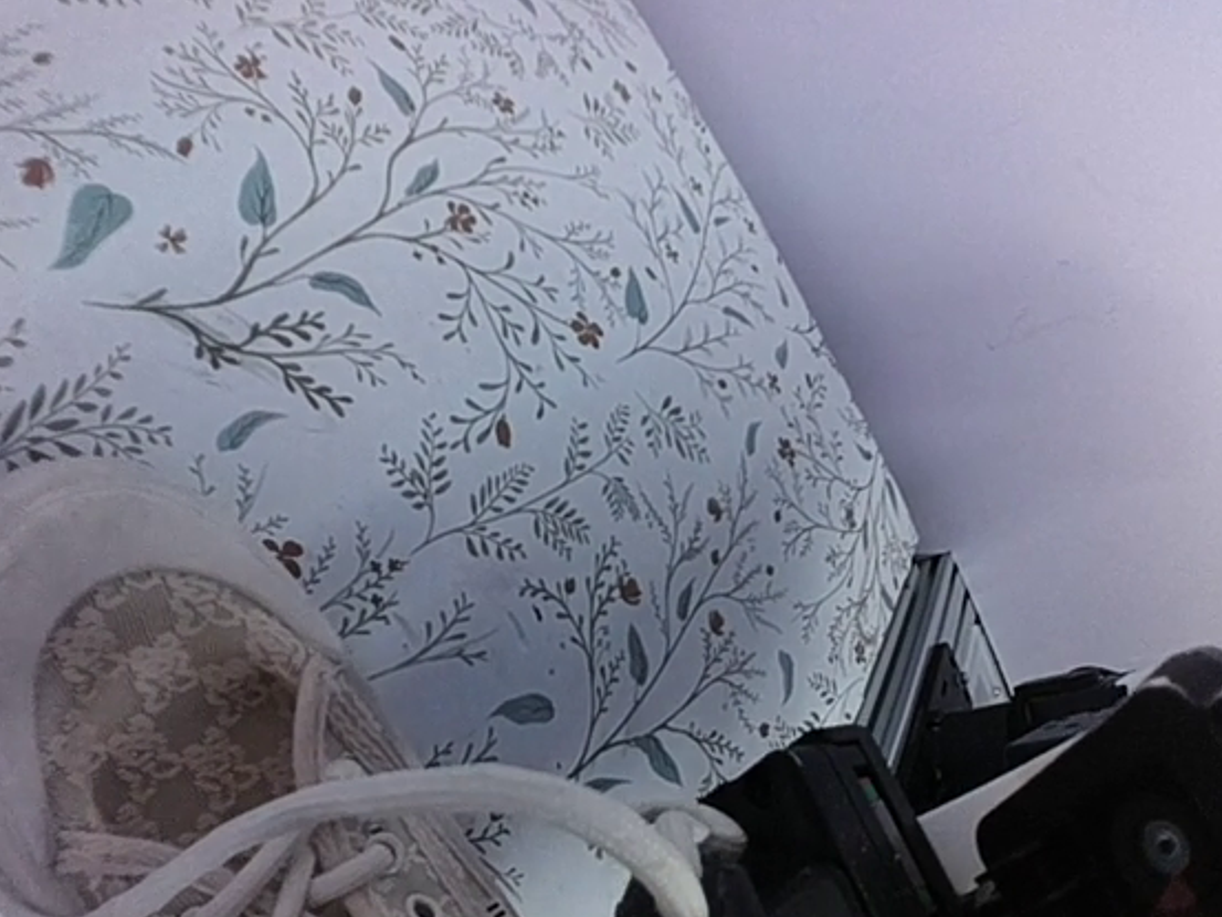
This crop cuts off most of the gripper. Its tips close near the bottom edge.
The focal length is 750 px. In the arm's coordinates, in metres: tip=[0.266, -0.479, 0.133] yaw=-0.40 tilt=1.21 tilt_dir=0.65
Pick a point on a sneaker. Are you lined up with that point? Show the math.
Sneaker: at (211, 827)
Spot straight below the gripper: (689, 894)
Gap right in the picture ≈ -0.038 m
Gap up in the picture ≈ 0.002 m
Picture right, in the arm's axes = (cos(yaw), sin(yaw)) = (cos(-0.40), sin(-0.40)) = (0.921, -0.389)
Picture up, in the arm's axes = (-sin(yaw), cos(yaw)) = (0.389, 0.921)
Move = gap right × picture right + gap up × picture up = -0.038 × (0.921, -0.389) + 0.002 × (0.389, 0.921) = (-0.034, 0.017) m
Target = tip + move = (0.266, -0.479) + (-0.034, 0.017) = (0.232, -0.462) m
Length of the move = √((-0.034)² + 0.017²) = 0.038 m
Lined up (within 0.02 m)? 0.038 ≥ 0.02, so no
